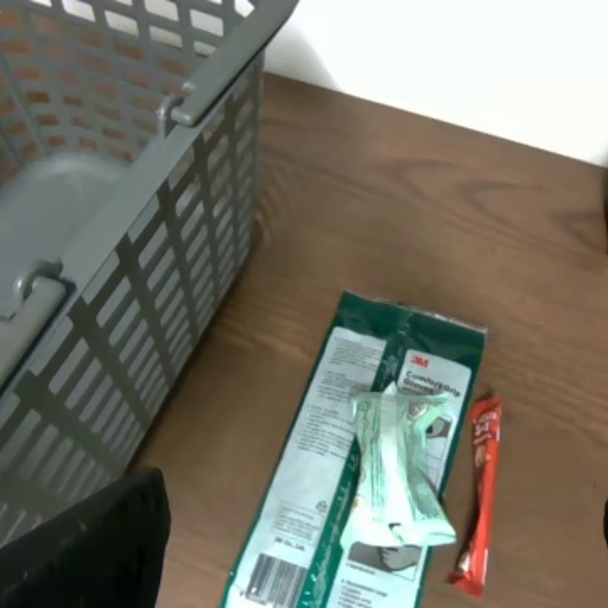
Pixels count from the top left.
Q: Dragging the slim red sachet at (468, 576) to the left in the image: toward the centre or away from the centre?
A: Toward the centre.
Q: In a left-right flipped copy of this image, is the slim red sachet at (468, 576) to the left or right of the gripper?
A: Left.
